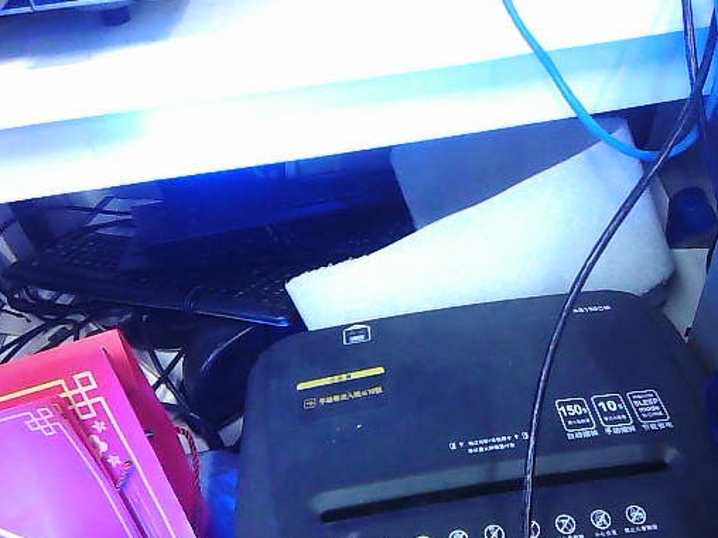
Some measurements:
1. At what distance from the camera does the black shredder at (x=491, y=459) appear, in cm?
About 42.3 centimetres
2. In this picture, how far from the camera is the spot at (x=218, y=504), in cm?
About 52.3 centimetres
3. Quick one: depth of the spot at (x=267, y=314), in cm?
About 67.6 centimetres
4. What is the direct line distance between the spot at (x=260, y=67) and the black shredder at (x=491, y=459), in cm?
About 29.3 centimetres
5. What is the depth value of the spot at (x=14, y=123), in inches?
About 16.3 inches
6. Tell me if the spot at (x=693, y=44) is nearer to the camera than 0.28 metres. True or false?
False
